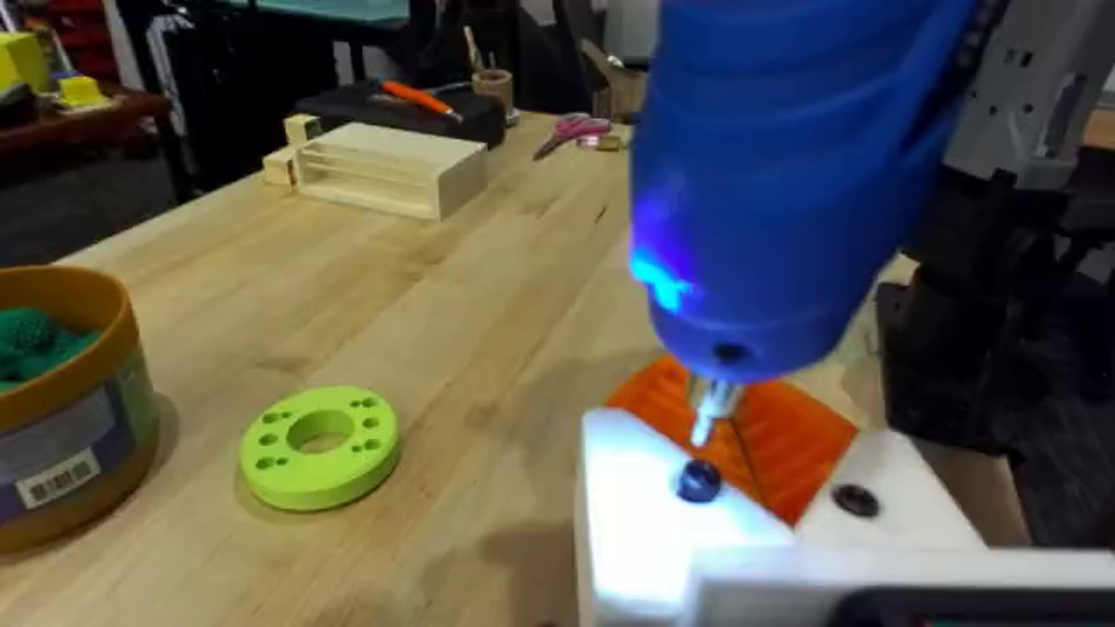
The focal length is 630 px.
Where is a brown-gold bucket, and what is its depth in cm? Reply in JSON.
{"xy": [63, 418], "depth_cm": 29.7}
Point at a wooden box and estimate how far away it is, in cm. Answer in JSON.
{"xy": [377, 166], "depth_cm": 68.5}
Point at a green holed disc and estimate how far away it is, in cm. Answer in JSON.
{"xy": [321, 443], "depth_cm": 38.7}
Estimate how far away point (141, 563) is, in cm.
31.7
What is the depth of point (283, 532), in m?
0.335
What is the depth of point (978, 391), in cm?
41.8
